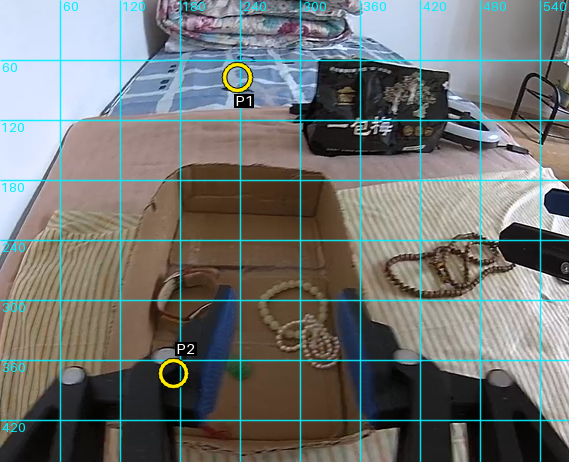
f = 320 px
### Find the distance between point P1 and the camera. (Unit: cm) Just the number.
75.4

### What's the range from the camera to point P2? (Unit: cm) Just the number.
7.4

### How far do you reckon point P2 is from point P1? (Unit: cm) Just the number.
81.0

